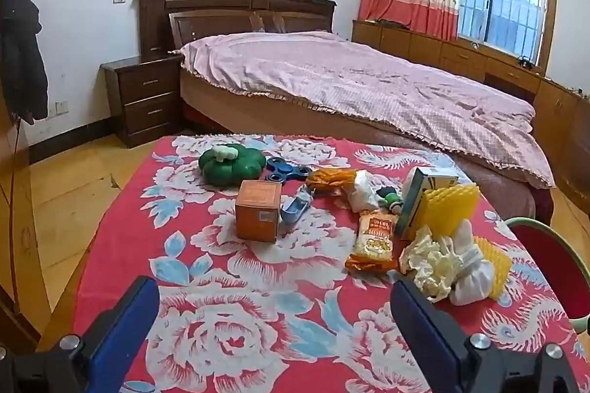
What's the minimum gripper opening that fits around the orange carton at [256, 209]?
44 mm
what is distance between the orange snack packet at [372, 255] and the orange carton at [256, 209]
123 mm
Next: overall length of the orange carton at [256, 209].
65 mm
What depth would a depth sensor at the camera report for the orange carton at [256, 209]?
295 mm
